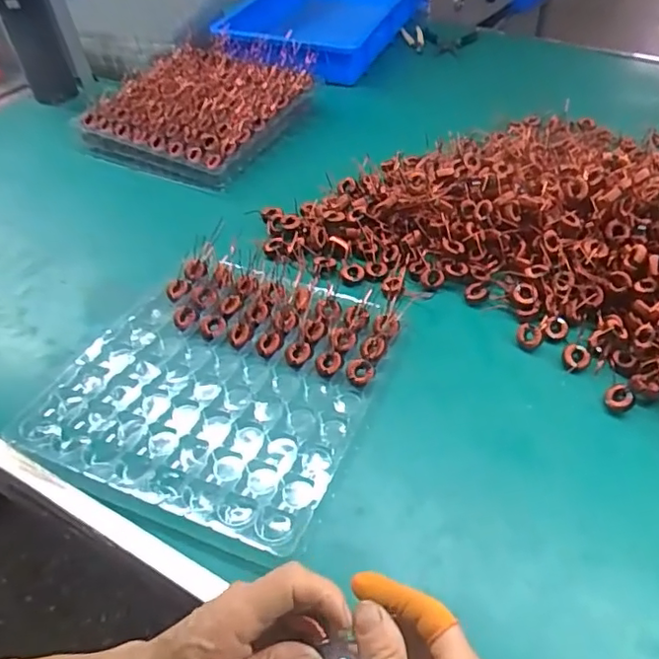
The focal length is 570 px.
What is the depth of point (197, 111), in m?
0.83
